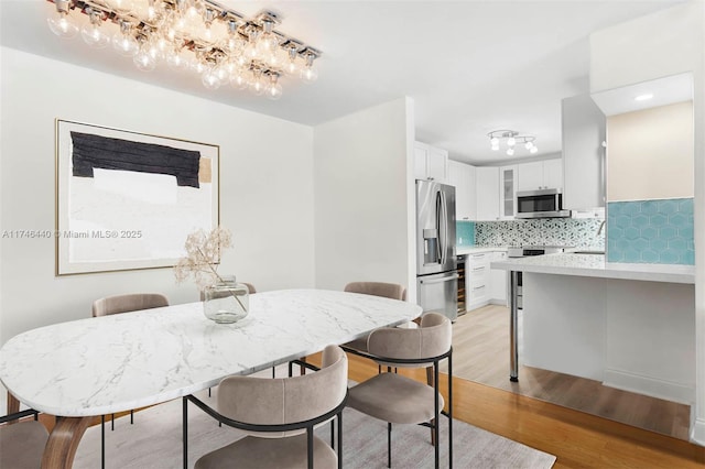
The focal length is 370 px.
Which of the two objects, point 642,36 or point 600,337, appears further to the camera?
point 600,337

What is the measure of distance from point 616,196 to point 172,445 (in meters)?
3.37

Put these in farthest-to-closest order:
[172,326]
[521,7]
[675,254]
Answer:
[675,254] > [521,7] > [172,326]

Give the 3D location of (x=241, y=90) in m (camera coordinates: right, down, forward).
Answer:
(-1.00, -1.30, 3.33)

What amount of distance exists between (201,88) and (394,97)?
176 centimetres

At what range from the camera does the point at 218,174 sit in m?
3.56

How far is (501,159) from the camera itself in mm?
6434

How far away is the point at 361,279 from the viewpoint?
4.00 meters

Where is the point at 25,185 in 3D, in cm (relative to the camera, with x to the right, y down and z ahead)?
(-226, -34, 255)

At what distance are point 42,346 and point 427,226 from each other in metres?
3.59

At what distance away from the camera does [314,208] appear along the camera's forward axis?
14.7ft

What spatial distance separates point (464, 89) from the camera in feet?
10.8

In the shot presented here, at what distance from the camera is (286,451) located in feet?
4.13

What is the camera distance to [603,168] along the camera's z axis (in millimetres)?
3059

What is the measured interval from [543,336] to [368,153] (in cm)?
235

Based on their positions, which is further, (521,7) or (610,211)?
(610,211)

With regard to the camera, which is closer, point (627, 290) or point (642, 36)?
point (642, 36)

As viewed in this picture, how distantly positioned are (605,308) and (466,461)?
5.43 feet

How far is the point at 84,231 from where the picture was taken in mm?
2789

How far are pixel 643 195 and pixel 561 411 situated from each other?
62.6 inches

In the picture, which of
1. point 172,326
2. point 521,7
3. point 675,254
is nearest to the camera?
point 172,326

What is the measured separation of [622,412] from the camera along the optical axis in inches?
94.6

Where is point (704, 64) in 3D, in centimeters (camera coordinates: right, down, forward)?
(194, -94, 203)
